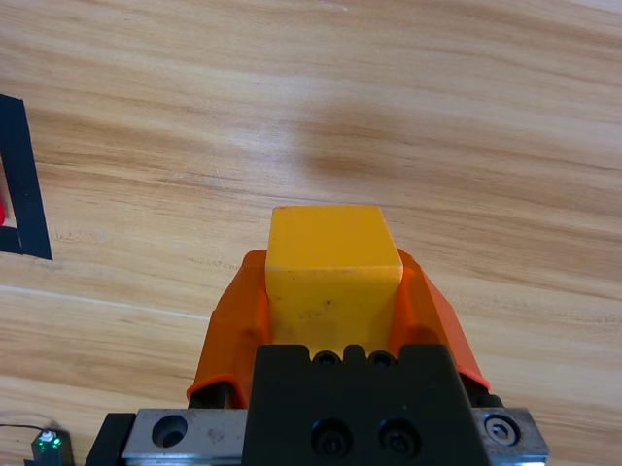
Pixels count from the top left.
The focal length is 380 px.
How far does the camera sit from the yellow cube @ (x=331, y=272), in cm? 11.8 cm.
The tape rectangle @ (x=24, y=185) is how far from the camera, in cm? 22.9 cm.
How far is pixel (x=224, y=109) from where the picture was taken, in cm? 20.1 cm.
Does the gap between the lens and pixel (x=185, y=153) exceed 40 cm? No.
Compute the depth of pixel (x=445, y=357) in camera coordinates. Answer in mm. 82 mm.
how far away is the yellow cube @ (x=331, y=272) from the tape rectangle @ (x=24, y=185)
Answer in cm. 21.6 cm.
